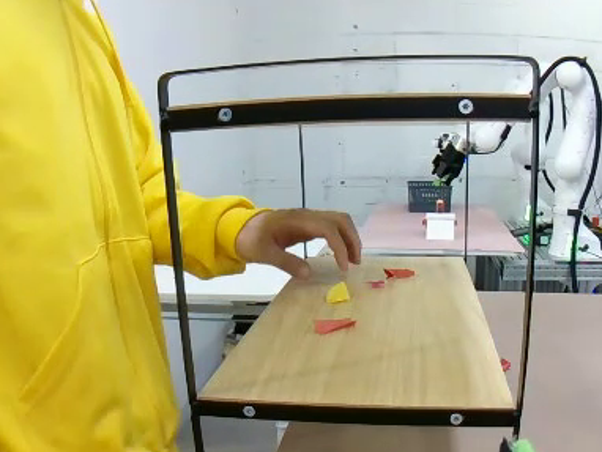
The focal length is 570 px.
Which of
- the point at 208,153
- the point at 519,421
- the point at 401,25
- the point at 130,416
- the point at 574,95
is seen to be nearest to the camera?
the point at 519,421

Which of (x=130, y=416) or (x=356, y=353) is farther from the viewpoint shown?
(x=130, y=416)

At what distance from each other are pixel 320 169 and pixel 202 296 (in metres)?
2.56

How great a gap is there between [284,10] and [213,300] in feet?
9.18

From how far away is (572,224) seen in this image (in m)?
1.91

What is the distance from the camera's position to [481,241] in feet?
6.53

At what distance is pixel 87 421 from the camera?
483 mm

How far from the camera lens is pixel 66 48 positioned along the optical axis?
1.664 feet

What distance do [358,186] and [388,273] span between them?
3052mm

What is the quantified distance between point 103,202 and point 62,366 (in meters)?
0.17

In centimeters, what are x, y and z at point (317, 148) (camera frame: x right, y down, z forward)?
(10.6, -49.6, 363.5)

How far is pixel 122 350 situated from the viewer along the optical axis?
0.54m

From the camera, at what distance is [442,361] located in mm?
384

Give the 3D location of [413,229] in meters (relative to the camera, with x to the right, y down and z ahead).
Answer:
(0.429, 0.008, 2.152)

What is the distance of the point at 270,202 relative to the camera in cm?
372.9

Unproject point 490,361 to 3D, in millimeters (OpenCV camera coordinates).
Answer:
(135, 93, 380)

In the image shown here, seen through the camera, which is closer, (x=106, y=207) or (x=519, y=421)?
(x=519, y=421)

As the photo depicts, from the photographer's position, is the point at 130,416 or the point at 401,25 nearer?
the point at 130,416

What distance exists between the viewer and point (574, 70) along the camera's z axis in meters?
1.77

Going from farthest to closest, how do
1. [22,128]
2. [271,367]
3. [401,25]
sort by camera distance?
[401,25], [22,128], [271,367]

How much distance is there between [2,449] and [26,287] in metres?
0.15

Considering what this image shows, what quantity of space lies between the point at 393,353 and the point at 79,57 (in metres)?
0.41

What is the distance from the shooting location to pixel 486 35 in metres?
3.33
